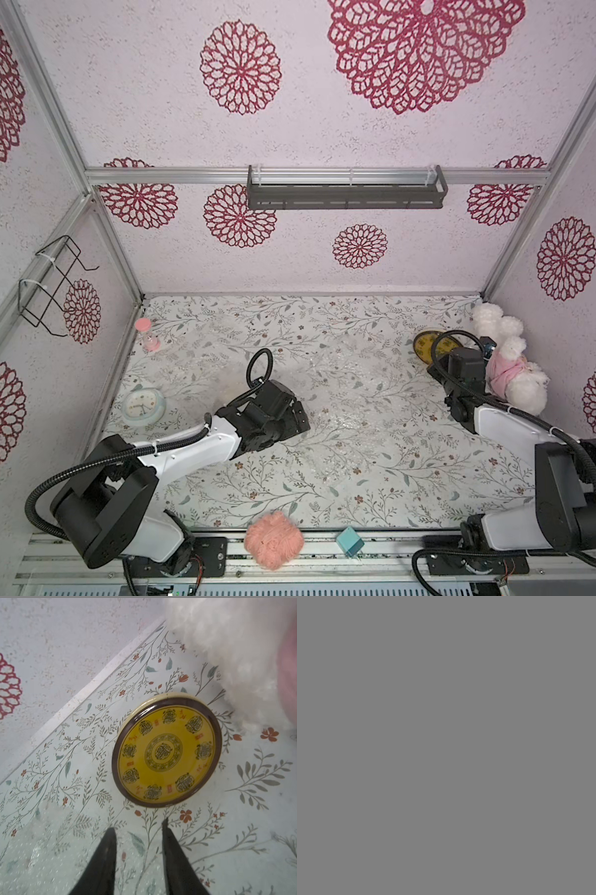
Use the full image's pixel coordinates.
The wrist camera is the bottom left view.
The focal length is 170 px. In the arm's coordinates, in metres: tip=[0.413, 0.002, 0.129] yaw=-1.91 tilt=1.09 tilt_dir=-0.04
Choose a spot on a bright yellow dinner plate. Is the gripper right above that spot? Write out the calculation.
Bright yellow dinner plate: pixel (167, 752)
Going straight down, the gripper lands at: (192, 845)
Gap right in the picture ≈ -0.012 m
Gap up in the picture ≈ 0.102 m
Picture right, in the arm's axes = (cos(yaw), sin(yaw)) = (cos(-1.91), sin(-1.91)) = (-0.333, -0.943)
Picture up, in the arm's axes = (-sin(yaw), cos(yaw)) = (0.943, -0.333)
Move = gap right × picture right + gap up × picture up = -0.012 × (-0.333, -0.943) + 0.102 × (0.943, -0.333) = (0.100, -0.023) m
New position = tip + move = (0.413, 0.002) + (0.100, -0.023) = (0.513, -0.021) m
Distance to move = √(0.100² + (-0.023)²) = 0.103 m
Lined up (within 0.02 m)? 0.103 ≥ 0.02, so no
